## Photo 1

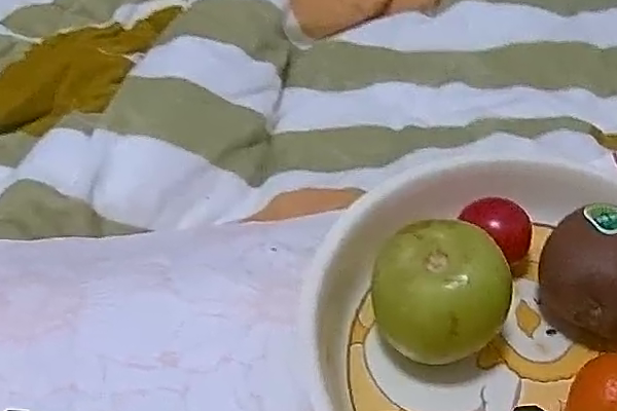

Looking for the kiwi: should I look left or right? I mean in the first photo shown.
Right.
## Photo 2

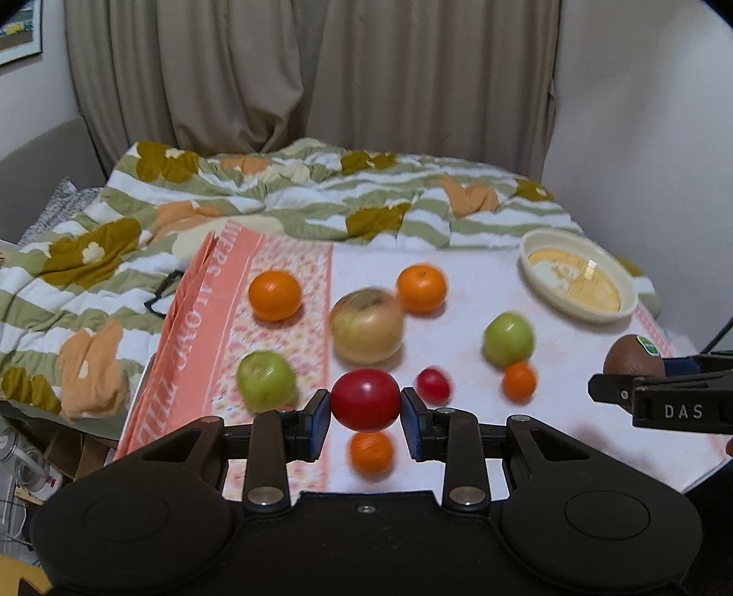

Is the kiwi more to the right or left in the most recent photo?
Right.
